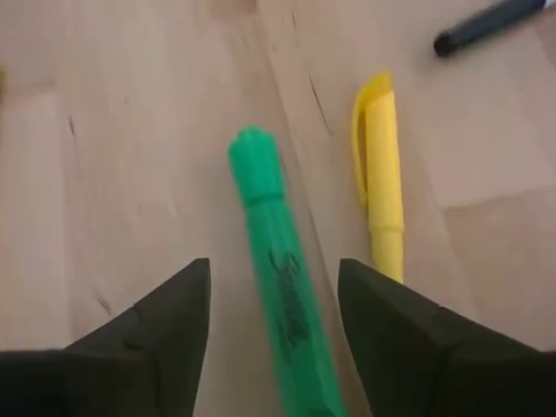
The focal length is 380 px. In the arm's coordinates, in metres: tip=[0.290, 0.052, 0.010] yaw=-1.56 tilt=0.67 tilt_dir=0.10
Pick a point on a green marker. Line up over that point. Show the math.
Green marker: at (269, 242)
Going straight down, the gripper lands at: (278, 279)
Error right in the picture ~ -0.002 m
Error up in the picture ~ 0.012 m
Picture right, in the arm's axes = (cos(yaw), sin(yaw)) = (cos(-1.56), sin(-1.56)) = (0.011, -1.000)
Picture up, in the arm's axes = (-sin(yaw), cos(yaw)) = (1.000, 0.011)
Move = error right * picture right + error up * picture up = -0.002 * (0.011, -1.000) + 0.012 * (1.000, 0.011) = (0.012, 0.002) m
Goal = tip + move = (0.290, 0.052) + (0.012, 0.002) = (0.302, 0.054) m
Distance to move = sqrt(0.012**2 + 0.002**2) = 0.012 m
Lined up already (within 0.02 m)? 0.012 < 0.02, so yes
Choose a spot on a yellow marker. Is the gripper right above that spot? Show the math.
Yellow marker: at (382, 174)
Going straight down, the gripper lands at: (278, 279)
Error right in the picture ~ 0.038 m
Error up in the picture ~ 0.038 m
Picture right, in the arm's axes = (cos(yaw), sin(yaw)) = (cos(-1.56), sin(-1.56)) = (0.011, -1.000)
Picture up, in the arm's axes = (-sin(yaw), cos(yaw)) = (1.000, 0.011)
Move = error right * picture right + error up * picture up = 0.038 * (0.011, -1.000) + 0.038 * (1.000, 0.011) = (0.038, -0.038) m
Goal = tip + move = (0.290, 0.052) + (0.038, -0.038) = (0.328, 0.014) m
Distance to move = sqrt(0.038**2 + (-0.038)**2) = 0.054 m
Lined up (within 0.02 m)? 0.054 >= 0.02, so no
